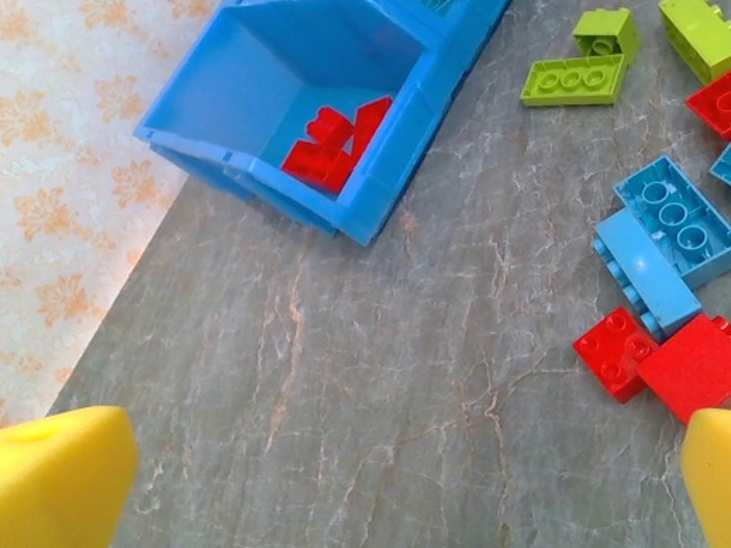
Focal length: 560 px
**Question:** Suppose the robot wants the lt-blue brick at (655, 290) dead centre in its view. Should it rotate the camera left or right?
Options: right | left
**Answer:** right

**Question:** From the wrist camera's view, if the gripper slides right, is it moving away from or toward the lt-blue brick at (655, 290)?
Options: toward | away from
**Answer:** toward

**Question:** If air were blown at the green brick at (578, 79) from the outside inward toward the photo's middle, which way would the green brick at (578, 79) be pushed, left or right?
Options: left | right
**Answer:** left

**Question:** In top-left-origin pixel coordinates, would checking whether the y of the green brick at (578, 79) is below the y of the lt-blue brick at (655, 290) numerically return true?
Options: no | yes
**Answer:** yes

